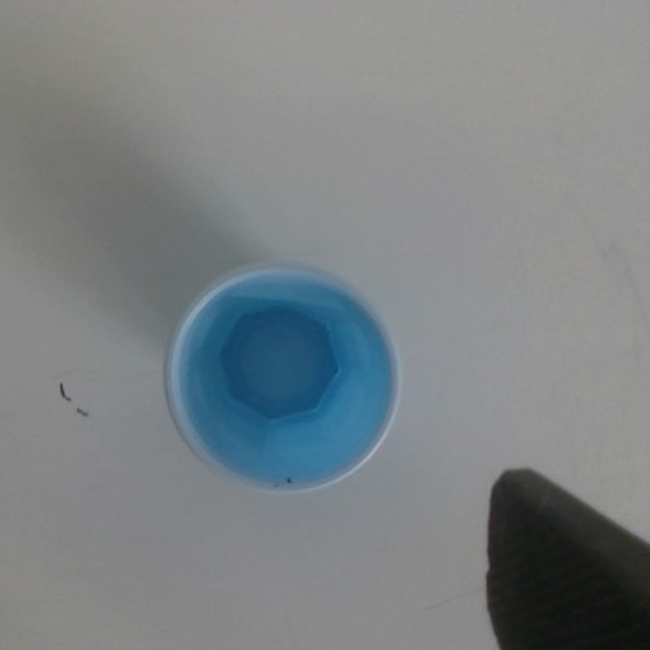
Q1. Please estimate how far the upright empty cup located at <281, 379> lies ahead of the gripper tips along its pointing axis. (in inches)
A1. 8.0 in

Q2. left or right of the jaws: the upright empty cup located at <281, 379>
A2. right

